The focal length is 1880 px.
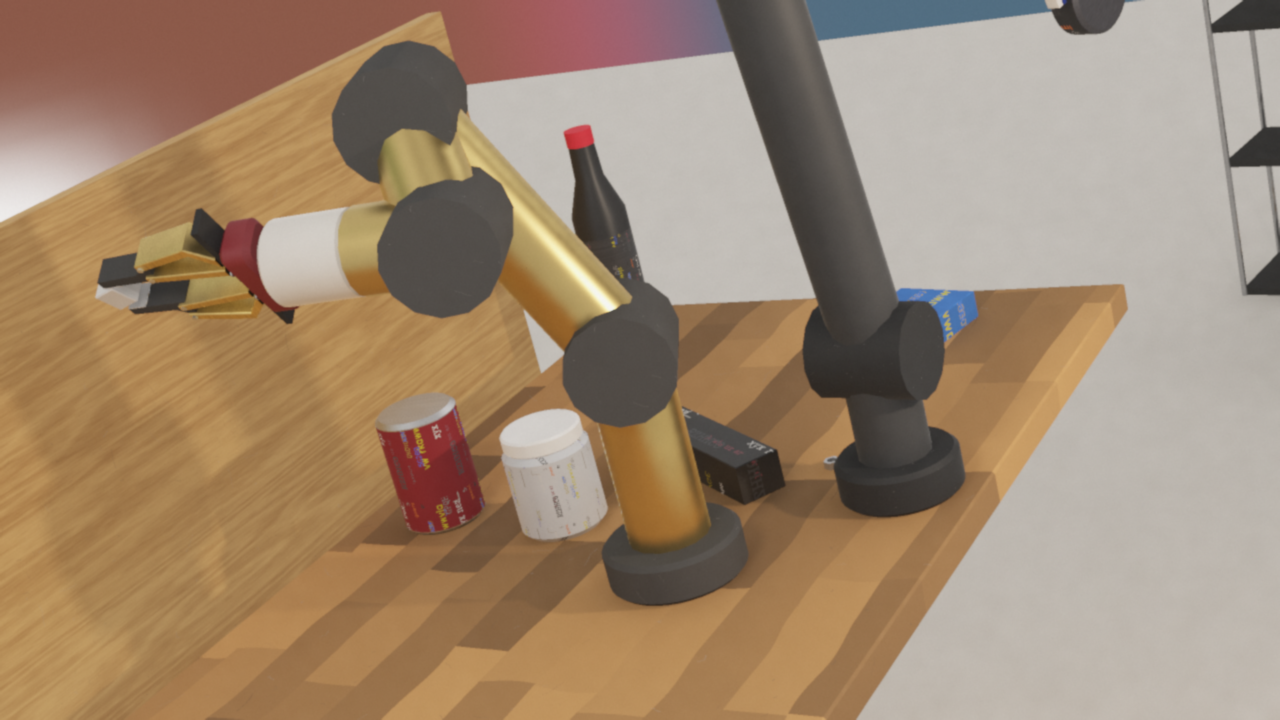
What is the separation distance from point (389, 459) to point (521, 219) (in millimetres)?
376

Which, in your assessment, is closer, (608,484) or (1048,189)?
(608,484)

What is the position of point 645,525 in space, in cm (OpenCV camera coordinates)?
(0.4, 12.8, 145.4)

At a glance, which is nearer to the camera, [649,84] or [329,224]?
[329,224]

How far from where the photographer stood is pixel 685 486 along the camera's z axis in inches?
57.07

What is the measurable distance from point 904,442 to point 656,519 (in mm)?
211

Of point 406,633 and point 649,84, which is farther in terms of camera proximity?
point 649,84

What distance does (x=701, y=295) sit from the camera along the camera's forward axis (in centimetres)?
443.4

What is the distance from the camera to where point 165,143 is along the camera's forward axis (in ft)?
5.768

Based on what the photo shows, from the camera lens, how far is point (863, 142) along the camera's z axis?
533.3 cm

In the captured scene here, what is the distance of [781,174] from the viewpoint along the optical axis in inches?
55.32

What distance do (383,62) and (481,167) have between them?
0.334ft

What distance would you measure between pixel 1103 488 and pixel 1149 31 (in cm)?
303.0

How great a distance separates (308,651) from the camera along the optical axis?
1.528 meters

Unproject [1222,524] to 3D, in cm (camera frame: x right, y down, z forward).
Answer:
(88.4, 25.0, 285.9)

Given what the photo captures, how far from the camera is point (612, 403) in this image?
4.595 ft

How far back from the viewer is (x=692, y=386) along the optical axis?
1867mm
